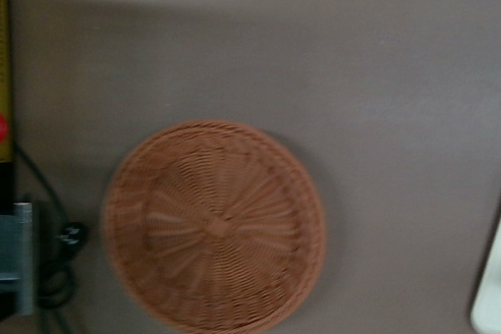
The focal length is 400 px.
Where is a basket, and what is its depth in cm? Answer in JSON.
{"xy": [214, 216], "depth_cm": 54.1}
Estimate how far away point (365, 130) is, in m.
0.531
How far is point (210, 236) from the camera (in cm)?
54.6
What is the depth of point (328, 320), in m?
0.575
